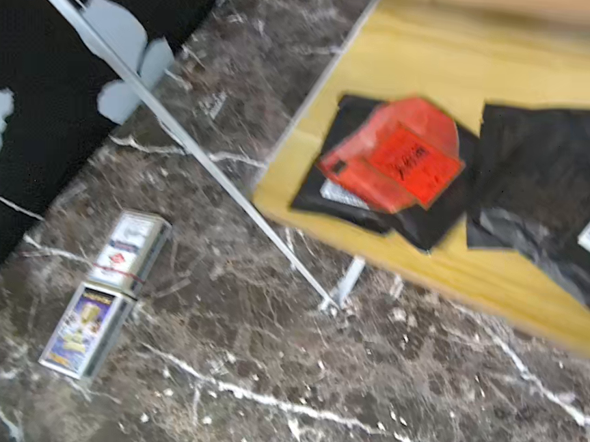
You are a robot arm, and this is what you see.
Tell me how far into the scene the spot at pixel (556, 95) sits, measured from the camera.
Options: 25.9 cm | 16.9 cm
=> 25.9 cm
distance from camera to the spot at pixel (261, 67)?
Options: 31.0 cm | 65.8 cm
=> 65.8 cm
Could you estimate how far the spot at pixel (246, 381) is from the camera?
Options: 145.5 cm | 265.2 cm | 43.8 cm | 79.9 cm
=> 43.8 cm
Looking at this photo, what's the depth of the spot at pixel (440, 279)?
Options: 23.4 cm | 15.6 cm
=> 23.4 cm
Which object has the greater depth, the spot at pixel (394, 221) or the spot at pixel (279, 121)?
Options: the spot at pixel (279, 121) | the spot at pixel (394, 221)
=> the spot at pixel (279, 121)
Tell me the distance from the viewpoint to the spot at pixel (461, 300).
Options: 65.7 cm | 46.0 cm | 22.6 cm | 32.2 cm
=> 22.6 cm
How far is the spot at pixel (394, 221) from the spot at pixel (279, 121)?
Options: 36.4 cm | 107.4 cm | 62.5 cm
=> 36.4 cm
